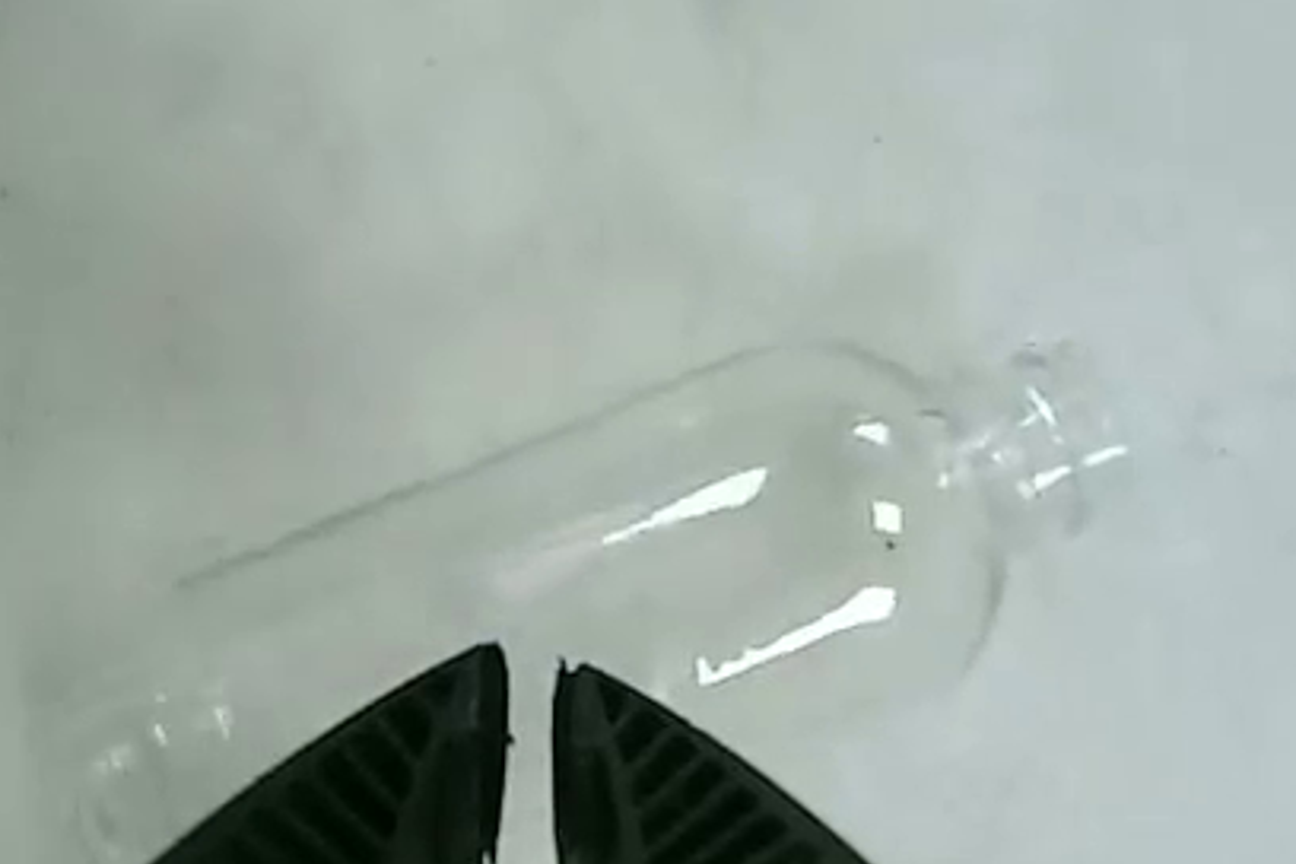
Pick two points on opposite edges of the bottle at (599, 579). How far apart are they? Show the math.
True size ~ 14.3 cm
Edge pixels: (49, 706), (1120, 459)
Size in pixels = sqrt((1120 - 49)**2 + (706 - 459)**2) = 1099 px
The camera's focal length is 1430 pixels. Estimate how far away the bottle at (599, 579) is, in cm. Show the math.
Depth = focal length * true size / size in pixels = 1430 * 14.3 / 1099 = 18.6 cm
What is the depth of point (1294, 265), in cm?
19.4
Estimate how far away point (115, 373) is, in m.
0.175
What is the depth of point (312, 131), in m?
0.175
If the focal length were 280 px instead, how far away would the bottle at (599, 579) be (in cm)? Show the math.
Depth = focal length * true size / size in pixels = 280 * 14.3 / 1099 = 3.6 cm
